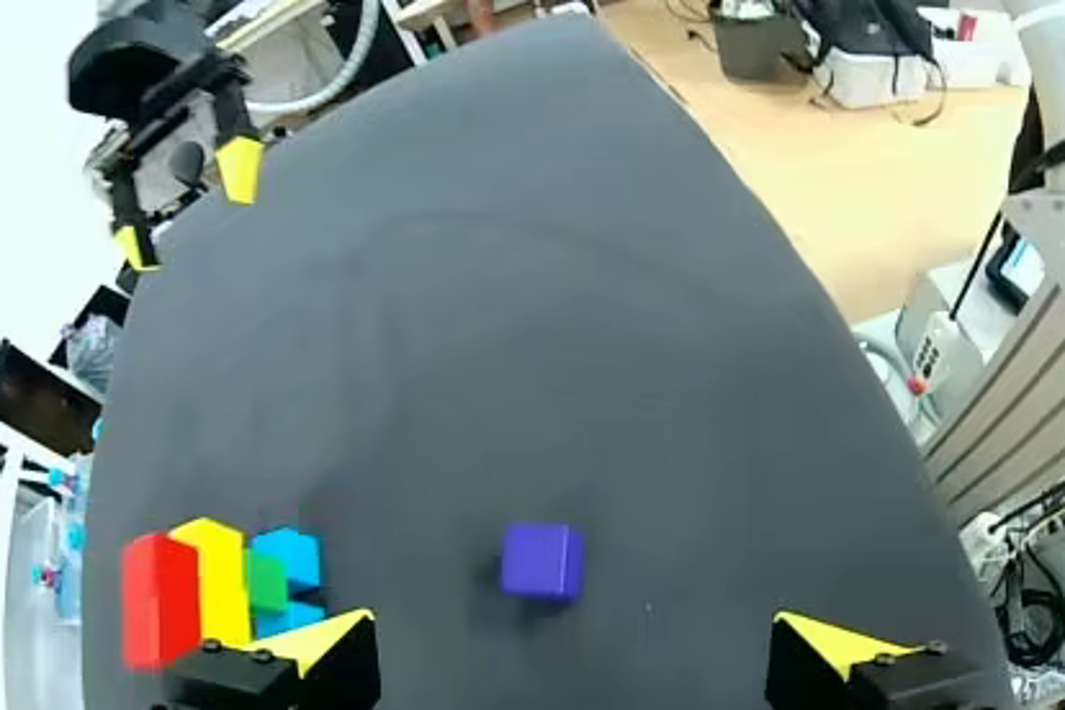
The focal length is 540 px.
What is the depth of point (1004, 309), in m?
0.675
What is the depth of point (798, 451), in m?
0.253
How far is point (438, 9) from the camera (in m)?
1.671
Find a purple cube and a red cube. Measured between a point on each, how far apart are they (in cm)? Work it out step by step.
Purple cube: pixel (541, 567), depth ~ 23.1 cm
Red cube: pixel (160, 567), depth ~ 18.2 cm
Offset in the image plane ~ 16.7 cm
Depth offset = 23.1 - 18.2 = 4.9 cm
Total distance = sqrt(offset in the image plane**2 + depth offset**2) = sqrt(16.7**2 + 4.9**2) = 17.4 cm
